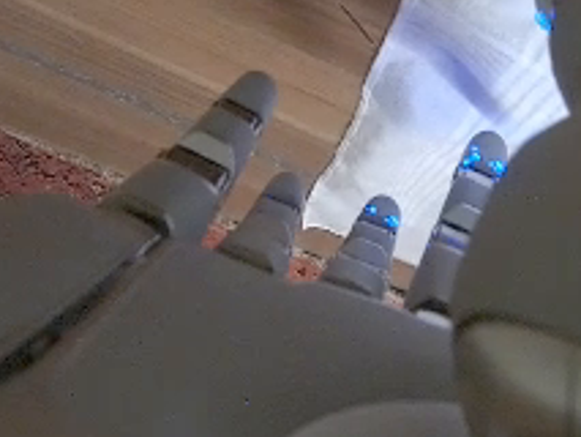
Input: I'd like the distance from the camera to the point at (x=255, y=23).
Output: 23.6 cm.
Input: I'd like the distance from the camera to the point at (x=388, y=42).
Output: 20.6 cm.
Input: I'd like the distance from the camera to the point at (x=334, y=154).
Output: 33.4 cm.
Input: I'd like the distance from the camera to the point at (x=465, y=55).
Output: 19.3 cm.
